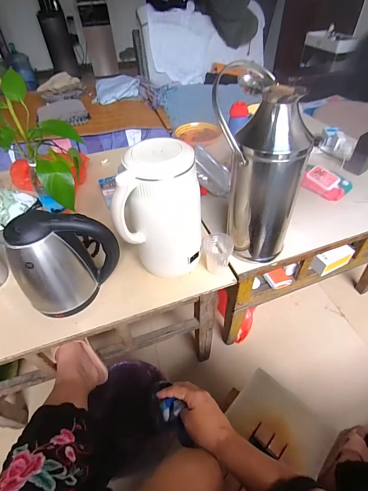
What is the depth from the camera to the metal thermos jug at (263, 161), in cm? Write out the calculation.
Edges: (245, 60), (268, 262)
Physical size across the line of sight ≈ 45.3 cm
Size in the image = √((268 − 245)² + (262 − 60)²) = 203 px
Focal length ≈ 270 px
Distance = focal length × physical size ÷ size in the image = 270 × 45.3 ÷ 203 = 60.3 cm
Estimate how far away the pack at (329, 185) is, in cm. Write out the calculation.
Edges: (304, 172), (345, 194)
Physical size across the line of sight ≈ 15.4 cm
Size in the image = √((345 − 304)² + (194 − 172)²) = 47 px
Distance = focal length × physical size ÷ size in the image = 270 × 15.4 ÷ 47 = 88.5 cm
